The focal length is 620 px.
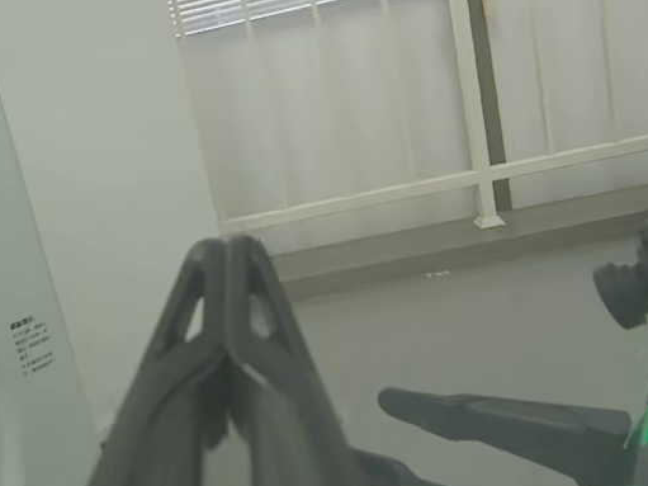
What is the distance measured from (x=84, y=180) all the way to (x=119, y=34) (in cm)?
29.8

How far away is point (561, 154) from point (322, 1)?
31.78 inches

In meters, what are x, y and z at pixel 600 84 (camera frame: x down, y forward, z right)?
(-0.446, 1.792, 0.765)

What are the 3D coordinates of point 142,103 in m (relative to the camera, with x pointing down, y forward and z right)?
(-0.285, 1.217, -0.370)

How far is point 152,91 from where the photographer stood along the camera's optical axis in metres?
1.229

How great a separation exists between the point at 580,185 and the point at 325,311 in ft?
2.796

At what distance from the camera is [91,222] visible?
3.771 feet

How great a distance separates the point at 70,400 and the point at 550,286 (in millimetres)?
1253

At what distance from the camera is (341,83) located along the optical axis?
70.89 inches

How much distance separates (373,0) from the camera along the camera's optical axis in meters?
1.714

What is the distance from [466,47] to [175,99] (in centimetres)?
88.1

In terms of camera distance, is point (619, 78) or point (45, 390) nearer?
point (45, 390)

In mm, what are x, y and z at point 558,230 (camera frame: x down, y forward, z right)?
(-39, 1837, 657)

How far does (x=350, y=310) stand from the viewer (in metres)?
1.637

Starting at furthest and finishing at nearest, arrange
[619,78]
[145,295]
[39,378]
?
[619,78] → [145,295] → [39,378]

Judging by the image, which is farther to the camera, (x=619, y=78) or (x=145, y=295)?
(x=619, y=78)

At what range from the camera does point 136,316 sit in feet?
4.034

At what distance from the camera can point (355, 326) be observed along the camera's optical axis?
153.1cm

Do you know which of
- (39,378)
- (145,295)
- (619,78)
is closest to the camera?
(39,378)

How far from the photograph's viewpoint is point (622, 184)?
1865mm

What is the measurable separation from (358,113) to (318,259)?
45.9 cm

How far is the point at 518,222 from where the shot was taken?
6.275 ft
